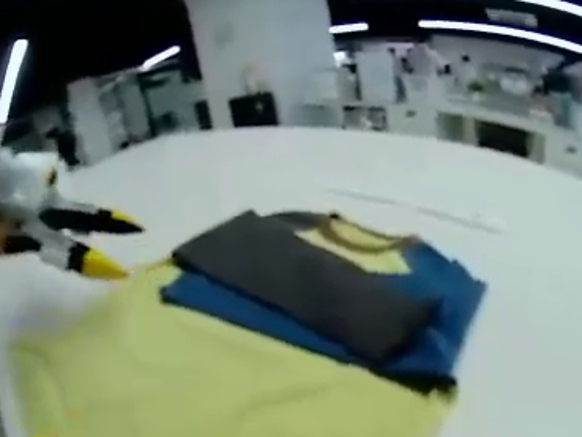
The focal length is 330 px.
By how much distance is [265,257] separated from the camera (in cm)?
37.3

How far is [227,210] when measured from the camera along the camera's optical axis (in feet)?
1.806

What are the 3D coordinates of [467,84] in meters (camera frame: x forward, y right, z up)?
(4.682, 2.936, 2.391)

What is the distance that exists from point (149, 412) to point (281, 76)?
9.703ft

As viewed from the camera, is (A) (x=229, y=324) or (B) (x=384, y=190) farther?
(B) (x=384, y=190)

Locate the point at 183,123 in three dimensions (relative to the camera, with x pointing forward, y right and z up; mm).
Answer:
(5512, -1809, 1746)

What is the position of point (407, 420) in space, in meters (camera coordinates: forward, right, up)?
(0.174, 0.080, -0.123)

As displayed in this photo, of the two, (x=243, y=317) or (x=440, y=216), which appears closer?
(x=243, y=317)

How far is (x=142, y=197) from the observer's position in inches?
27.84

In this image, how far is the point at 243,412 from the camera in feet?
0.631

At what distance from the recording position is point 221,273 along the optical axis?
35.0cm

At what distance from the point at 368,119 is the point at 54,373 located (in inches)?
120.60

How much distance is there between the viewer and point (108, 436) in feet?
0.558

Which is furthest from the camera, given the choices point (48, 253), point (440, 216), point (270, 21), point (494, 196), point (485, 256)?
point (270, 21)

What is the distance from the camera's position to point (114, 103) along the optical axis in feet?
17.101

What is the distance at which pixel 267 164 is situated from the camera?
810 mm

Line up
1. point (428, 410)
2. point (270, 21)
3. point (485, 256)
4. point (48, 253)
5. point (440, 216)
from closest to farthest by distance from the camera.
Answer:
point (428, 410), point (48, 253), point (485, 256), point (440, 216), point (270, 21)

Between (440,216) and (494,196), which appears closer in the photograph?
(440,216)

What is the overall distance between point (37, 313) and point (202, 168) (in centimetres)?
61.5

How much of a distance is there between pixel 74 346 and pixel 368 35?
6.529 meters

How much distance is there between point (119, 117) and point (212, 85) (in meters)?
3.223

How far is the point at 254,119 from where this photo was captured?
2.799m

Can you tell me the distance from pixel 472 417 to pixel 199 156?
1.032 metres
